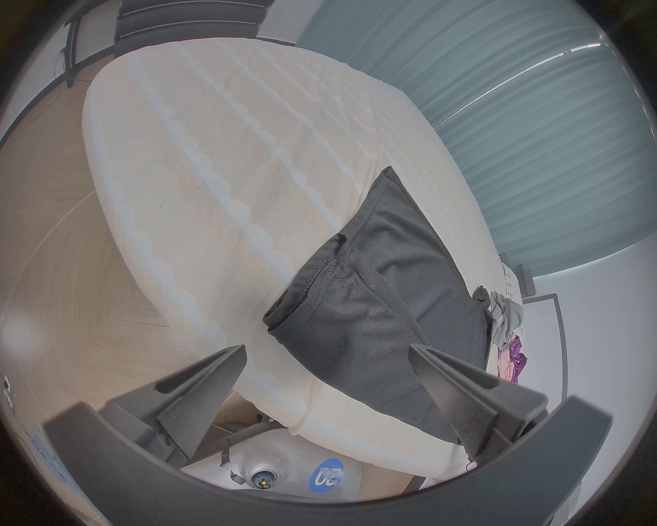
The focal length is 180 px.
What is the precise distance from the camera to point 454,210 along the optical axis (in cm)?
48.3

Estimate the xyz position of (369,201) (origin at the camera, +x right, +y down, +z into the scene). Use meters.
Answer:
(0.055, -0.082, 0.225)

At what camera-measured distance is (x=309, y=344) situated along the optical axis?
0.441 feet

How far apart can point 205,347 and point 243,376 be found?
3.6 cm

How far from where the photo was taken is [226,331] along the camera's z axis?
11.3cm

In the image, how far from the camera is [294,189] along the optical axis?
170 mm

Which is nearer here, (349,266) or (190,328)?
(190,328)

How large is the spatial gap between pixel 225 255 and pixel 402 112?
0.81m

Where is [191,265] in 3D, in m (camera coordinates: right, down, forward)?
(-0.098, 0.001, 0.109)

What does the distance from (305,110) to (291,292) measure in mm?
262

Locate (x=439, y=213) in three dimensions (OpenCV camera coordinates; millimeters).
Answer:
(274, -123, 383)

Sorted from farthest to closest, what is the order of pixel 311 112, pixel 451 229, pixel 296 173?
pixel 451 229 > pixel 311 112 > pixel 296 173

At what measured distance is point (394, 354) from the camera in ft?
0.57

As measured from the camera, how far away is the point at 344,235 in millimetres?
187

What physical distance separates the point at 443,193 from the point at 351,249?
1.511 feet

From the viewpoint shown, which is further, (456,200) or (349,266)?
(456,200)

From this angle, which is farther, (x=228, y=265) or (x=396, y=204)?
(x=396, y=204)

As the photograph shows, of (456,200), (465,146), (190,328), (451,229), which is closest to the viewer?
(190,328)

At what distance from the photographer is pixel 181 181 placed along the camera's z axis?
112 mm

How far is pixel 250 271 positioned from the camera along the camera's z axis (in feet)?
0.43

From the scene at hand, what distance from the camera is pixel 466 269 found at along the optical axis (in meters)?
0.41

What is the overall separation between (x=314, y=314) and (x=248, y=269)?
0.210 feet

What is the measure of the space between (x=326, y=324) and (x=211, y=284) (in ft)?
0.32
